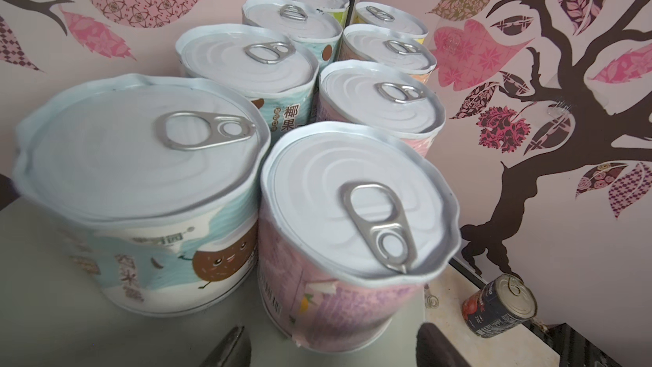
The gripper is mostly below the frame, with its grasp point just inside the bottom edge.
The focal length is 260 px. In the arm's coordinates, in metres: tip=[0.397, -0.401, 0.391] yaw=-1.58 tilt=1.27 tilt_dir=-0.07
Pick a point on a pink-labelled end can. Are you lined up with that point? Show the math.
Pink-labelled end can: pixel (340, 211)
Spot straight below the gripper: (328, 343)
Error right in the image ≈ -0.003 m
Error up in the image ≈ 0.026 m
Image right, in the arm's axes = (cos(yaw), sin(yaw)) = (cos(-1.58), sin(-1.58)) = (-0.009, -1.000)
Image up, in the arm's axes = (-sin(yaw), cos(yaw)) = (1.000, -0.009)
Move = error right · image right + error up · image up = -0.003 · (-0.009, -1.000) + 0.026 · (1.000, -0.009) = (0.026, 0.003) m
Target = tip + move = (0.397, -0.401) + (0.026, 0.003) = (0.423, -0.398) m
Distance to move = √(0.026² + 0.003²) = 0.026 m
Lined up (within 0.02 m)? 0.026 ≥ 0.02, so no
